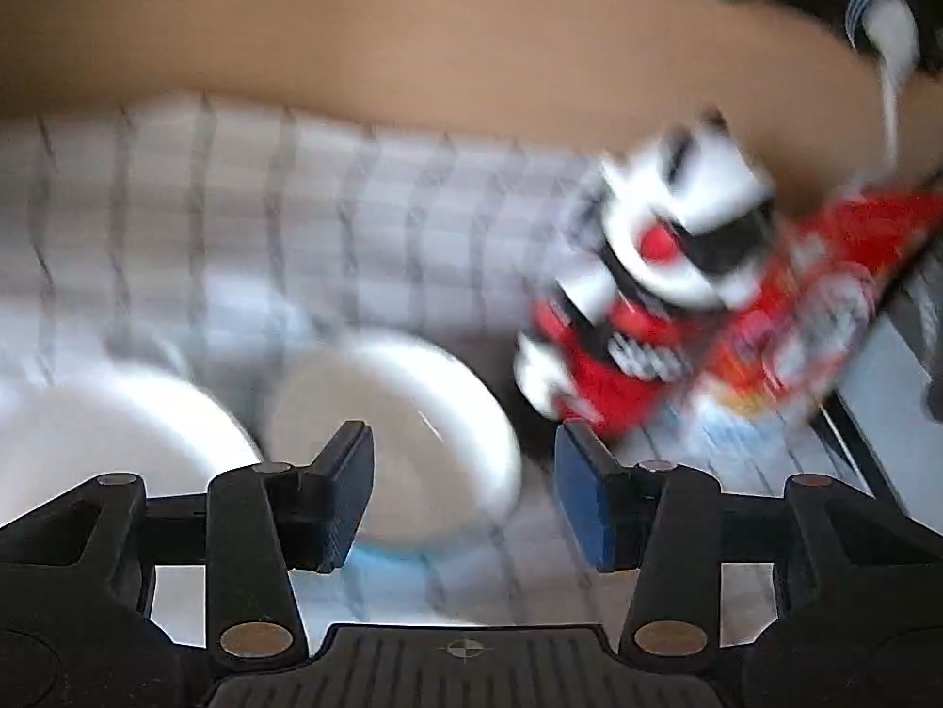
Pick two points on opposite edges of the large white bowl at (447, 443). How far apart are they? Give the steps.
True size ≈ 13.7 cm
Edges: (304, 355), (492, 524)
Apparent size = √((492 - 304)² + (524 - 355)²) = 253 px
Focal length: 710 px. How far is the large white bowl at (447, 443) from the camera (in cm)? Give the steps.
Distance = focal length · true size / apparent size = 710 · 13.7 / 253 = 38.4 cm
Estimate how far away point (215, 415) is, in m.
0.319
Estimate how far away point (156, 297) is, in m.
0.379
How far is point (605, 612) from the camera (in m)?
0.384
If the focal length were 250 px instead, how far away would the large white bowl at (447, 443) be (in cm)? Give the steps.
Distance = focal length · true size / apparent size = 250 · 13.7 / 253 = 13.5 cm
